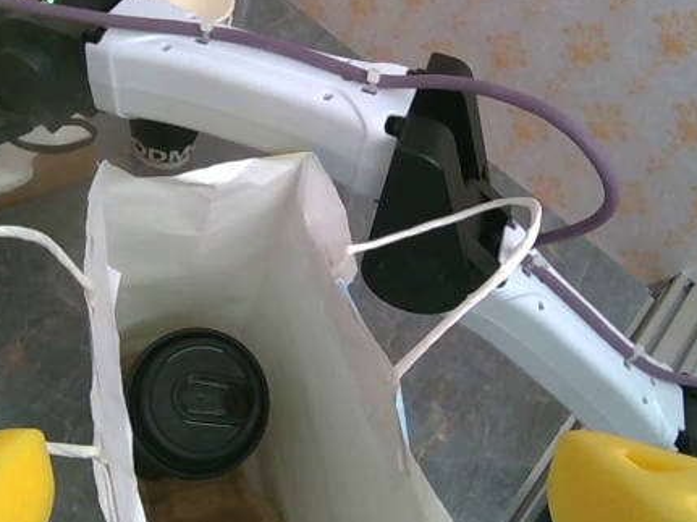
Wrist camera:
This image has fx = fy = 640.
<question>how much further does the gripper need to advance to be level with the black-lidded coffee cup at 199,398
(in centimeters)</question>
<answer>Along the tool axis, the black-lidded coffee cup at 199,398 sits beyond the tool tip by 22.5 cm.</answer>
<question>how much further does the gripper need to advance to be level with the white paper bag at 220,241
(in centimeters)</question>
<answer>Along the tool axis, the white paper bag at 220,241 sits beyond the tool tip by 25.4 cm.</answer>
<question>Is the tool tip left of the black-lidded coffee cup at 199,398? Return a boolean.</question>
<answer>False</answer>
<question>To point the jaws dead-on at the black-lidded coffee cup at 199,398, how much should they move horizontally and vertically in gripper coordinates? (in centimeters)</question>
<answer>Aligning the claw with the black-lidded coffee cup at 199,398 in gripper coordinates takes 5.9 cm left and 18.6 cm down.</answer>
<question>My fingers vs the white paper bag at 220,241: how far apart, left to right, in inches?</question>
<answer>The sideways correction needed to align the end effector with the white paper bag at 220,241 is 1.8 in left.</answer>
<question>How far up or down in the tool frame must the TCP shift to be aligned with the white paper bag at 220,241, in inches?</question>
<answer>In the gripper's frame, the vertical correction needed to align with the white paper bag at 220,241 is 3.8 in down.</answer>
